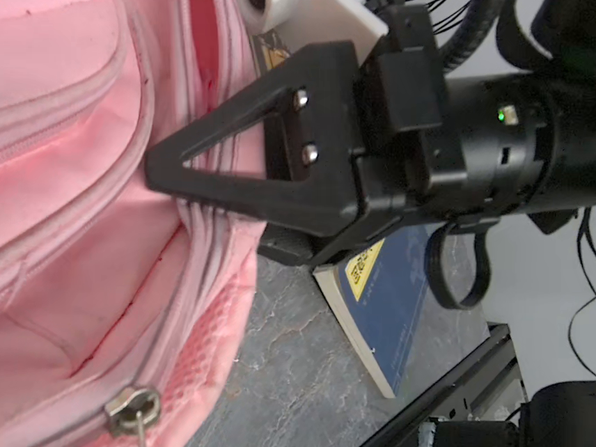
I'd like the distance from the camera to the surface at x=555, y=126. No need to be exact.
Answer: About 9 inches.
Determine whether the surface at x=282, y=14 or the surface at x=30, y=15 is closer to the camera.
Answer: The surface at x=30, y=15.
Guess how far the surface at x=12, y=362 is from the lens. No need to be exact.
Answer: About 4 inches.
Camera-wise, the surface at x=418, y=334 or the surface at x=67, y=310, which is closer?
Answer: The surface at x=67, y=310.
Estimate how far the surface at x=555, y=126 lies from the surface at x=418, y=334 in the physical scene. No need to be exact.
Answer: About 12 inches.
